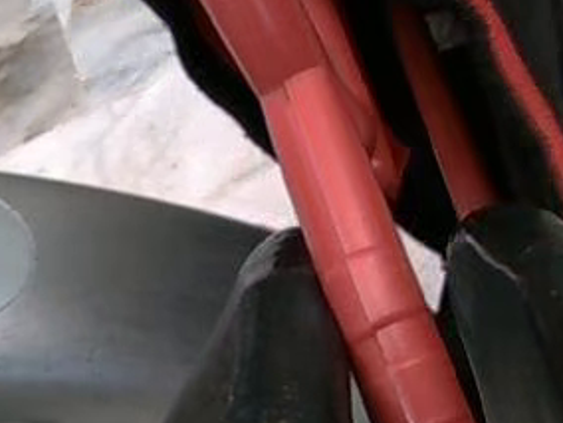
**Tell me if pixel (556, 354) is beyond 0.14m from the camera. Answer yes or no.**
No.

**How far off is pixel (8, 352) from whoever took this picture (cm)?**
23.9cm, roughly.

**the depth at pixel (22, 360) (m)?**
About 0.241m from the camera.

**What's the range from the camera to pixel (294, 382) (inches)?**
2.4in from the camera.

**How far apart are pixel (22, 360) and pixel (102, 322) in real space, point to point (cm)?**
Roughly 2.6cm.

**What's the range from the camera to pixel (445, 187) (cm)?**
The camera is 11.1cm from pixel (445, 187).

